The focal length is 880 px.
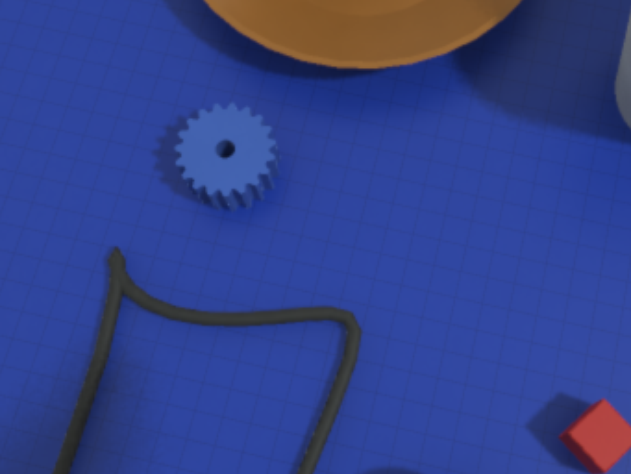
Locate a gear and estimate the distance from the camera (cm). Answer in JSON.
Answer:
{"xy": [221, 145], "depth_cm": 36.4}

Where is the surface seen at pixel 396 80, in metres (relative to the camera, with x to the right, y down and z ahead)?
(0.036, -0.068, 0.384)

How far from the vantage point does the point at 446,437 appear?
0.34 meters

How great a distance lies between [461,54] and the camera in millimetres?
386

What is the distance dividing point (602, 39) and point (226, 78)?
0.17 m

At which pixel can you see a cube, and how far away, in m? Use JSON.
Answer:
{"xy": [598, 437], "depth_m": 0.313}

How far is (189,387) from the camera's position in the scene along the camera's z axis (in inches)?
13.78

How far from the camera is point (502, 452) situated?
0.33m

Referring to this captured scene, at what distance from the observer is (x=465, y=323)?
1.146 ft

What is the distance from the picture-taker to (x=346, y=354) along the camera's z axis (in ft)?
1.13

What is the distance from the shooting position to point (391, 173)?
0.37 meters

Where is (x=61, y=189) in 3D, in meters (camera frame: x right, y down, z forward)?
(-0.106, -0.020, 0.379)

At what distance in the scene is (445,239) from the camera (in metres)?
0.36
